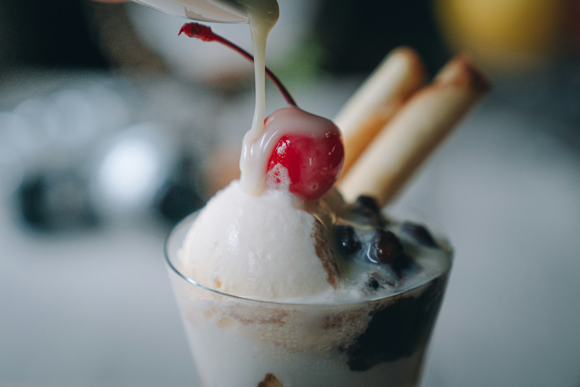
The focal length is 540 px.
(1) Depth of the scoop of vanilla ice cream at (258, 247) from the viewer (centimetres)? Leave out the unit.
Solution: 12.9
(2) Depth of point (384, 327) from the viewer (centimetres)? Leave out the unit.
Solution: 12.6
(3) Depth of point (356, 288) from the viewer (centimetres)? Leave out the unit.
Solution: 12.6
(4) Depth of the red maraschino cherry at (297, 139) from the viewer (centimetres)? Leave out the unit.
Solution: 13.3
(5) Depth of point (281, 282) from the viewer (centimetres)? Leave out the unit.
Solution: 12.6
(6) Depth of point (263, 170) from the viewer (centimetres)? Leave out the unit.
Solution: 13.6
